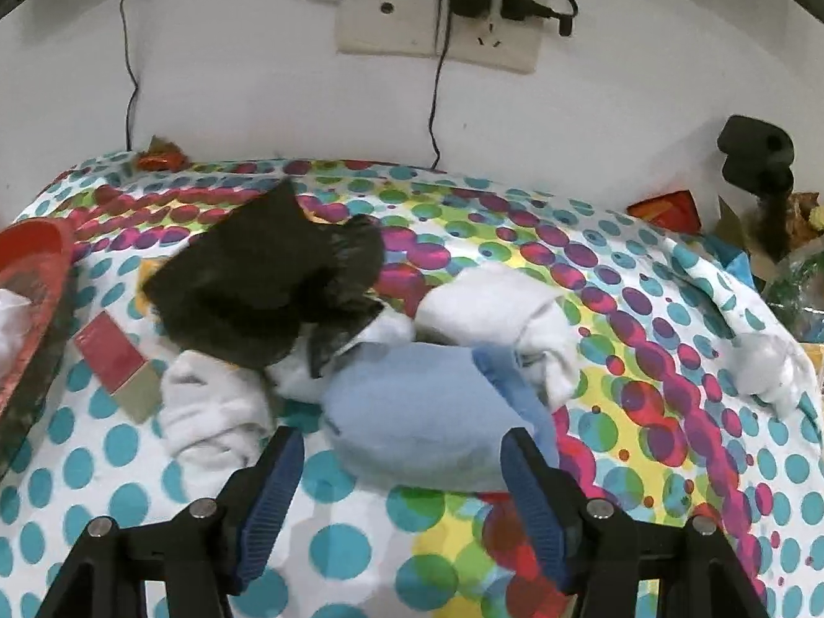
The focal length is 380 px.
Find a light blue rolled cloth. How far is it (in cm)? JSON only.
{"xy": [426, 416], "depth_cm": 13.0}
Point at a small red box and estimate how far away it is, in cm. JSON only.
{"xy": [119, 361], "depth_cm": 15.1}
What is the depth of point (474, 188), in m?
0.327
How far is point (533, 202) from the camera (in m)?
0.323
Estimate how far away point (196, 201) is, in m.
0.301
